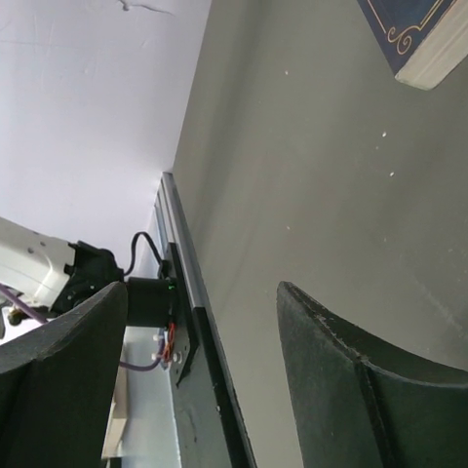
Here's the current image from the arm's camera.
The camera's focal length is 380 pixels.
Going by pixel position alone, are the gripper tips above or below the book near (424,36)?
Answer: below
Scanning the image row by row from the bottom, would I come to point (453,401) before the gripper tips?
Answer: yes
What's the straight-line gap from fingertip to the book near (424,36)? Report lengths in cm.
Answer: 12.4 cm
